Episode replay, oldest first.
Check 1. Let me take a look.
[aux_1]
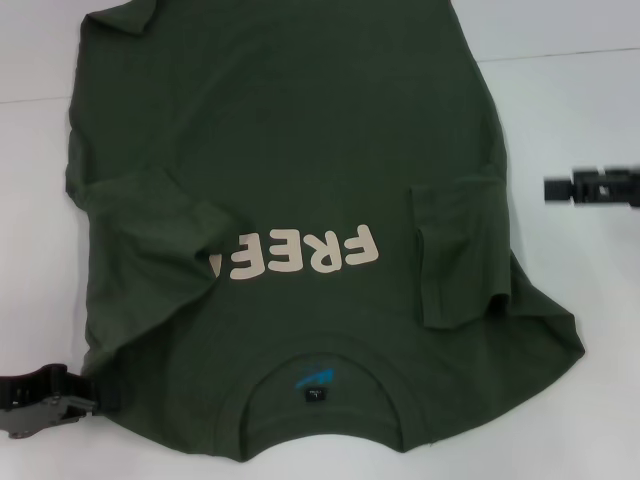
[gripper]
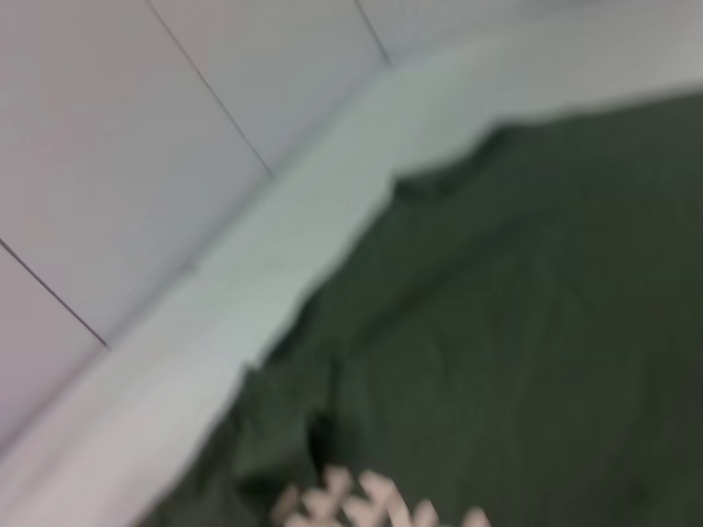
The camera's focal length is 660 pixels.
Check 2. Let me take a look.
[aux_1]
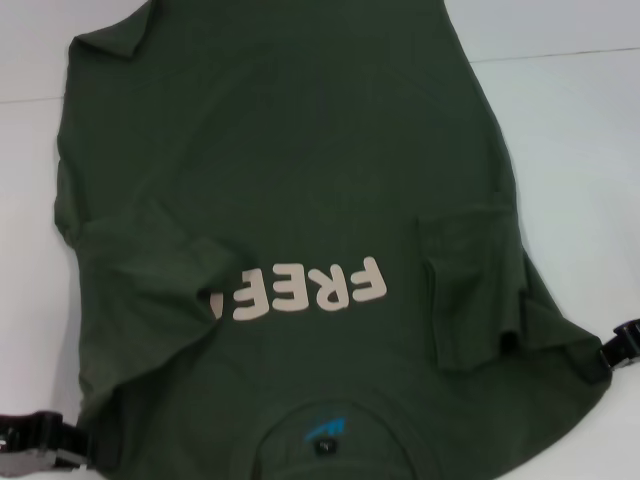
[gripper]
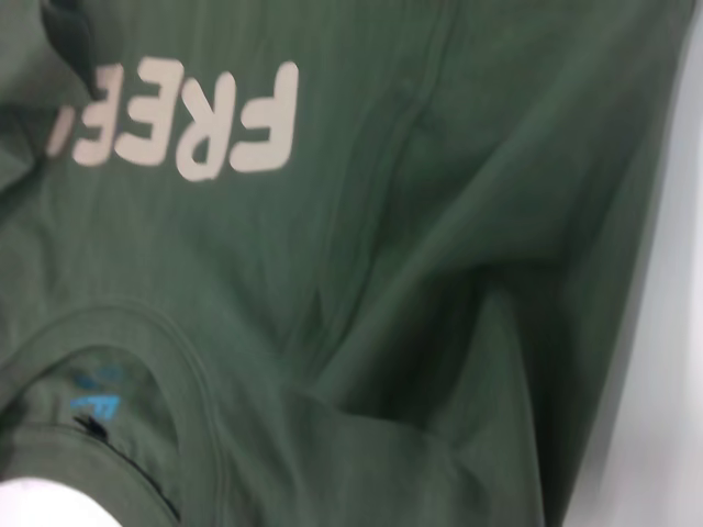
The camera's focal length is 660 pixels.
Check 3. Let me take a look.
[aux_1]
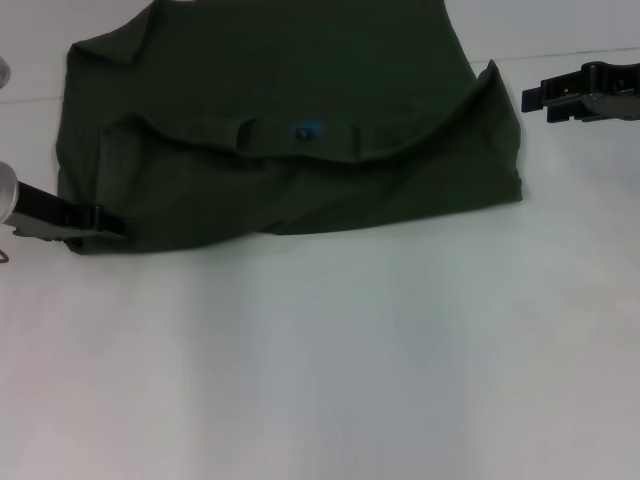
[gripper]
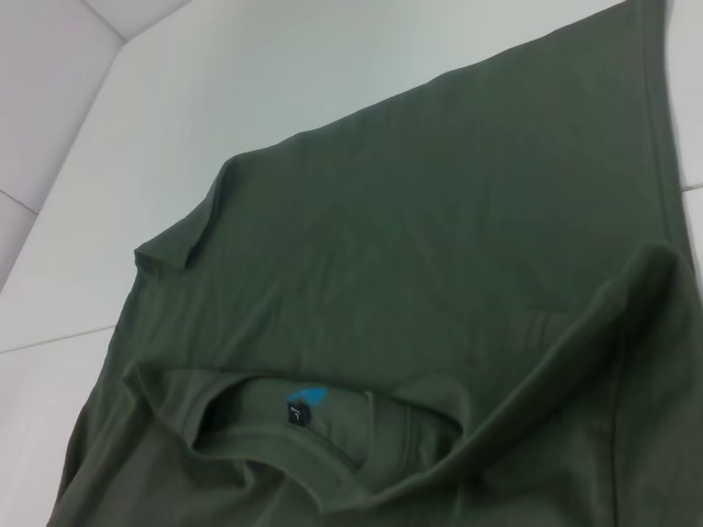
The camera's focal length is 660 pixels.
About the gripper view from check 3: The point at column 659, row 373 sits 32.2 cm from the camera.
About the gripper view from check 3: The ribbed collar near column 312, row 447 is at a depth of 42.9 cm.
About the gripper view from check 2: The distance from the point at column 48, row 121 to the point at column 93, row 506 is 20.9 cm.
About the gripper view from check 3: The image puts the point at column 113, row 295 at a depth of 70.0 cm.
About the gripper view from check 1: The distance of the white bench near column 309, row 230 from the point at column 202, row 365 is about 22.5 cm.
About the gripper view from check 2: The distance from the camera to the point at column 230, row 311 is 29.1 cm.
